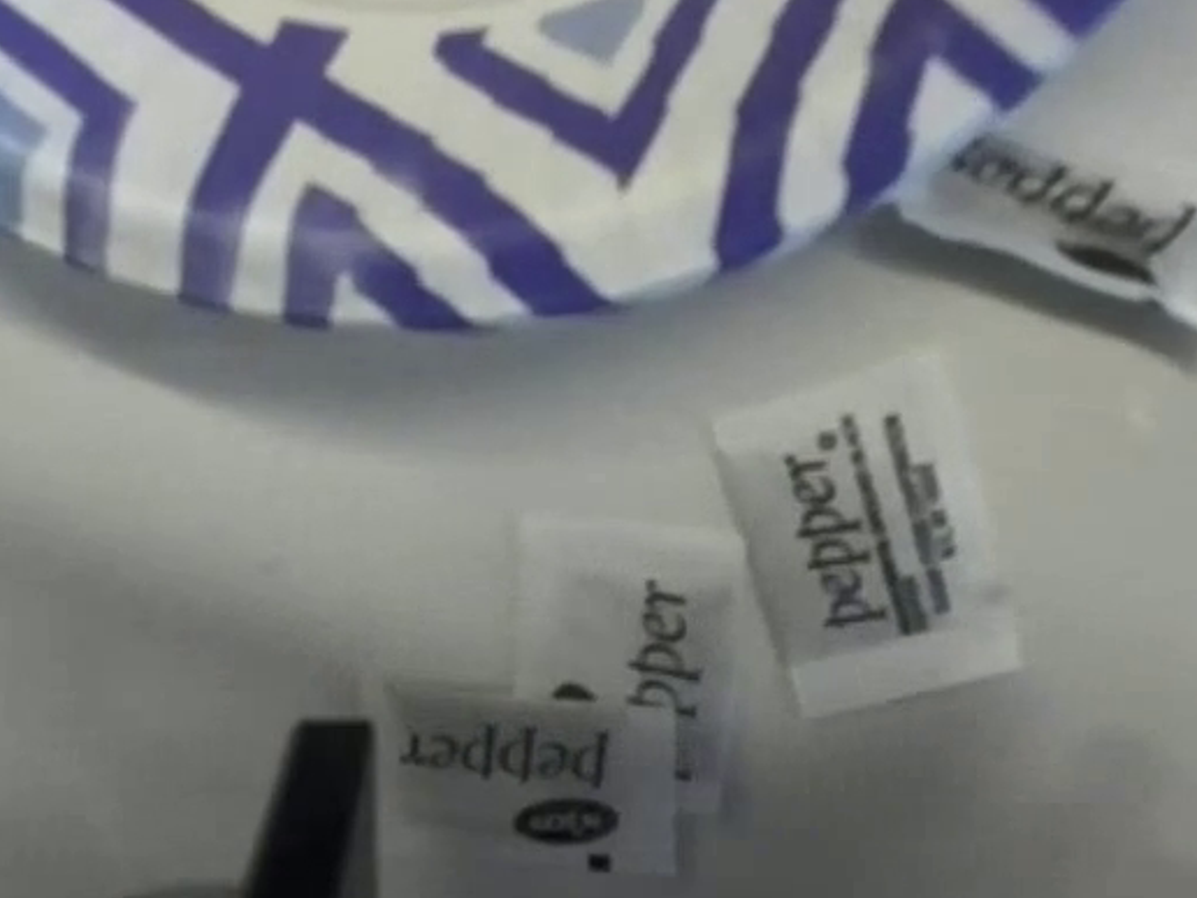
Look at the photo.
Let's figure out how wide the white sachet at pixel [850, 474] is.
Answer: 2.6 cm
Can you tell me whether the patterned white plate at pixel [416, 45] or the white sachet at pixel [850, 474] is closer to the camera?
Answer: The patterned white plate
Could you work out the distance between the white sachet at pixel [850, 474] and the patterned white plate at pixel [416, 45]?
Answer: 6.5 cm
